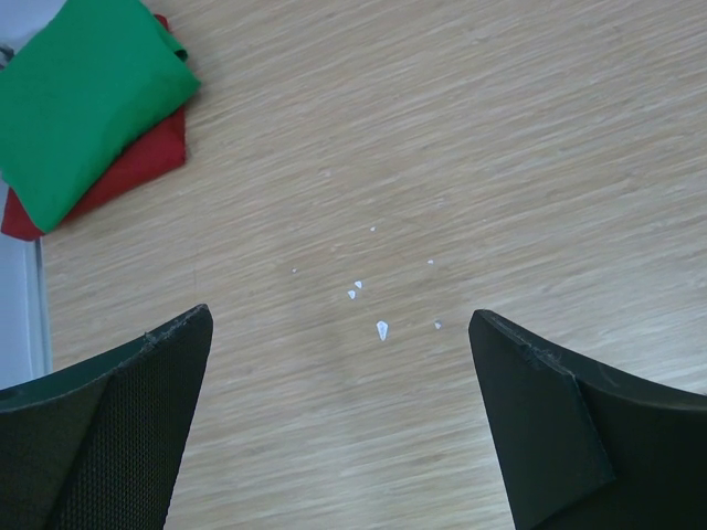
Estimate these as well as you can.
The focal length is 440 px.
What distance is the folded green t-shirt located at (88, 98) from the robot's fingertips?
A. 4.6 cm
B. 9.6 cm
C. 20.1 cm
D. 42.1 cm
D
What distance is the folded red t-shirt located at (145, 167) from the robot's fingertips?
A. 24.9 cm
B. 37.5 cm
B
